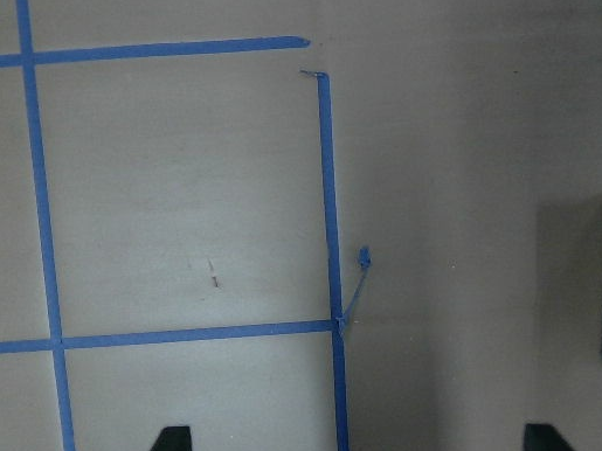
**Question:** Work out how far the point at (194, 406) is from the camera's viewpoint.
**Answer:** 473 mm

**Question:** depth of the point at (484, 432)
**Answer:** 470 mm

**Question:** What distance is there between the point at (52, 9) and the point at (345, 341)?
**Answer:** 367 mm

